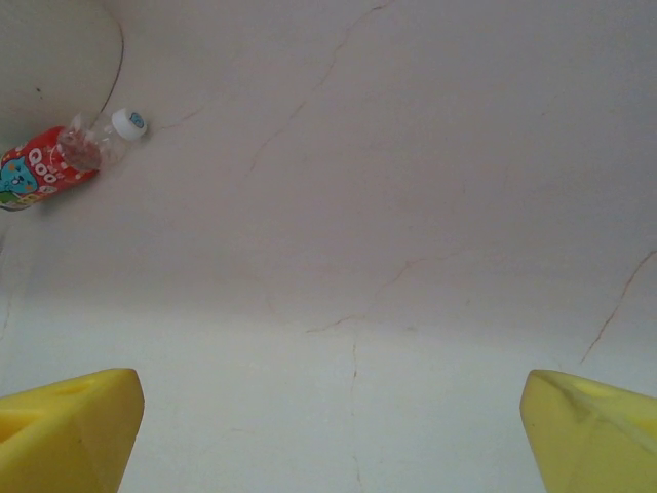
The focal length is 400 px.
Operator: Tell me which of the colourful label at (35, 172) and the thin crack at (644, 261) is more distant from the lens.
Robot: colourful label
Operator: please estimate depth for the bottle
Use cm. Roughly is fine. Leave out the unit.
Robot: 42
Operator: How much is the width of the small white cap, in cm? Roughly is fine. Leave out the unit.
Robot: 3
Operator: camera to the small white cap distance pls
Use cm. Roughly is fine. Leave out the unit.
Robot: 40
